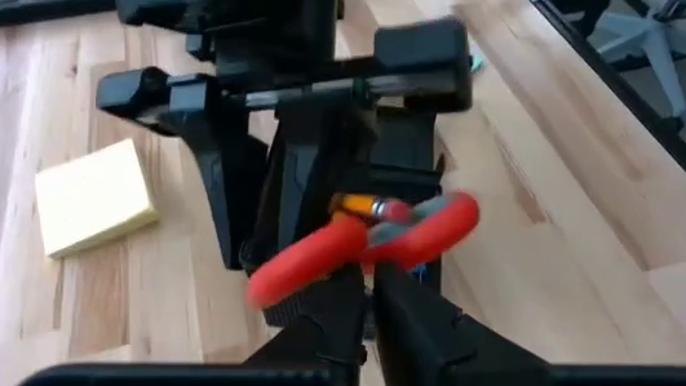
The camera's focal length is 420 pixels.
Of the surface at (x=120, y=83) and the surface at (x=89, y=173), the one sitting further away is the surface at (x=89, y=173).
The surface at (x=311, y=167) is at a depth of 18.2 cm.
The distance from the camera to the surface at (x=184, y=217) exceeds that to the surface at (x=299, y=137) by 12.3 cm.
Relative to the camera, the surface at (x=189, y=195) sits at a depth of 32.1 cm.
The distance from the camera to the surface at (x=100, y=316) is 26.5 cm.
